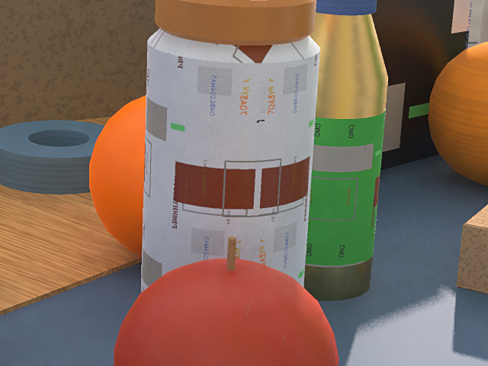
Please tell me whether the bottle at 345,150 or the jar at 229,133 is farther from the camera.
bottle
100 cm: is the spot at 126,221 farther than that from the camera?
no
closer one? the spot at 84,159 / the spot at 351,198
spot at 351,198
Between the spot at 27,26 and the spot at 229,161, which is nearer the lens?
spot at 229,161
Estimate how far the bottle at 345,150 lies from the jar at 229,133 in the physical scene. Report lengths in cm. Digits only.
9.5
